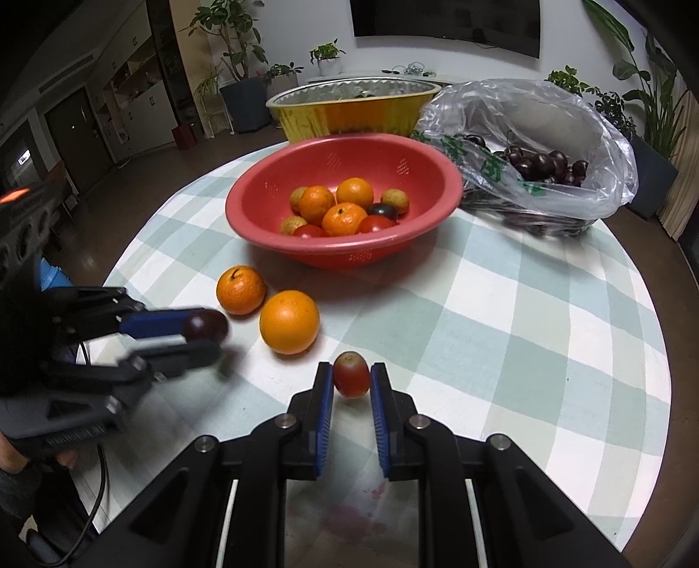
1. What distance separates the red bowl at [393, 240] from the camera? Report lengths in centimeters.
14.8 centimeters
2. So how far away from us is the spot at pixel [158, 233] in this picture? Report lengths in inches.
11.5 inches
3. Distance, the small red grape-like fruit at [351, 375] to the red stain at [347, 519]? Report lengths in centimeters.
8.6 centimeters
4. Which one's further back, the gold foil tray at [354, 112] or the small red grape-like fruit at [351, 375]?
the gold foil tray
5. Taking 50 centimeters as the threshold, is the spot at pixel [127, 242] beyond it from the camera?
yes
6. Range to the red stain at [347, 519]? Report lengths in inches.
4.3 inches
